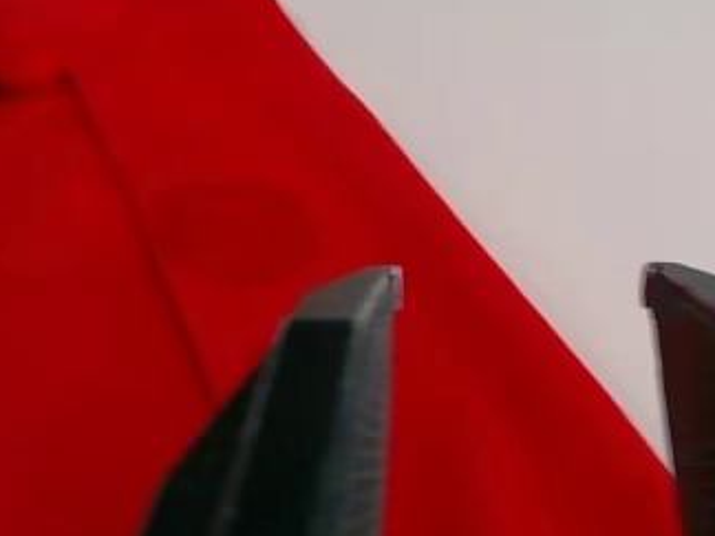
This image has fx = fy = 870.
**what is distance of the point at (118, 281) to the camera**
Approximately 0.217 meters.

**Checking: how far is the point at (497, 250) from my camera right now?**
Approximately 0.218 meters.

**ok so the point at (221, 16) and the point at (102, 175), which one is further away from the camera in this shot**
The point at (221, 16).

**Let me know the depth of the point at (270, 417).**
Approximately 0.068 meters.

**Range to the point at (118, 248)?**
Approximately 0.225 meters.

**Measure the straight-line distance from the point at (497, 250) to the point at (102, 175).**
Approximately 0.111 meters.

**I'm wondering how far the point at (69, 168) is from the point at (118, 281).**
Approximately 0.050 meters.

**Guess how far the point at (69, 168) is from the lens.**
Approximately 0.250 meters.

